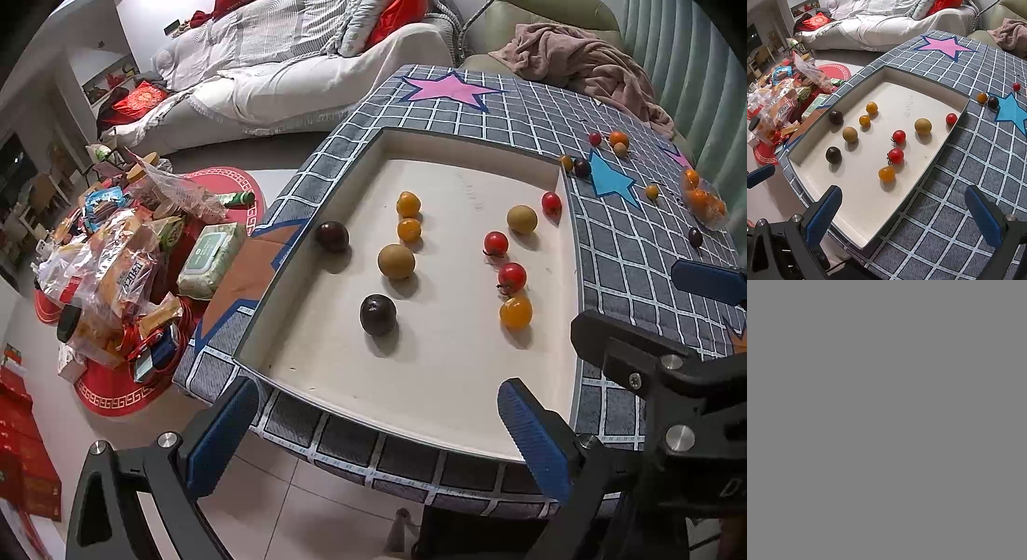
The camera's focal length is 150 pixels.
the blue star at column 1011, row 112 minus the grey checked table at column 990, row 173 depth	47 millimetres
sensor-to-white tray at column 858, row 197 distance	202 millimetres
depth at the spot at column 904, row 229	170 millimetres
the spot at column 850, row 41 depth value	1337 millimetres
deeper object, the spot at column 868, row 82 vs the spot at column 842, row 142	the spot at column 868, row 82
